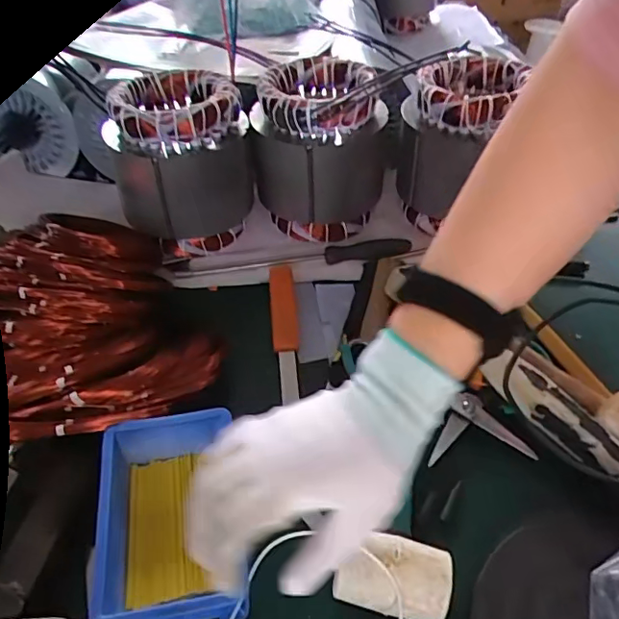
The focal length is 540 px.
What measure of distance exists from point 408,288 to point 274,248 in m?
0.206

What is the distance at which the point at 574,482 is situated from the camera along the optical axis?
44.1cm

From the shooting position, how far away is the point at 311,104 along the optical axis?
561 millimetres

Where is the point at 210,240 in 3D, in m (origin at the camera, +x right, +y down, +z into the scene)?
(-0.117, -0.082, 0.643)

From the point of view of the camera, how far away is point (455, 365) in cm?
32.2

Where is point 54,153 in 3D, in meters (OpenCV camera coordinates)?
(-0.351, -0.215, 0.743)

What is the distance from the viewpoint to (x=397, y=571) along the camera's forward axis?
1.160ft

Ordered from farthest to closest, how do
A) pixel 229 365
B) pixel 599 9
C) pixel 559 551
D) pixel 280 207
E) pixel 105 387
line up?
pixel 280 207 > pixel 229 365 > pixel 105 387 > pixel 559 551 > pixel 599 9

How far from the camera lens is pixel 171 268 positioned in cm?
63.8

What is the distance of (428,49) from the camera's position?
1385mm

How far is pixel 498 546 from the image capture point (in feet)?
1.320

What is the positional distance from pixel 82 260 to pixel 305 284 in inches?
9.38

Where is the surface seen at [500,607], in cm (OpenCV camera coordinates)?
(12.9, 20.1, 36.5)

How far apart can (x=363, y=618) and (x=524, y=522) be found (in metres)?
0.147

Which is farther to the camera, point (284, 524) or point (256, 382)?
point (256, 382)

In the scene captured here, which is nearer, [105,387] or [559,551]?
[559,551]

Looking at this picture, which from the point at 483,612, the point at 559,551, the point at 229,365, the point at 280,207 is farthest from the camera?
the point at 280,207

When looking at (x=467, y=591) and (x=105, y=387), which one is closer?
(x=467, y=591)

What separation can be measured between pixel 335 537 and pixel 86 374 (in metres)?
0.277

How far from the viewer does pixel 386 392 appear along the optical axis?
0.316 m

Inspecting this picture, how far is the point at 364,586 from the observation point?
353 millimetres

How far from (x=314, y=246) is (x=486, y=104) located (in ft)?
0.816

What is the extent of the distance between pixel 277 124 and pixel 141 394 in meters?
0.322
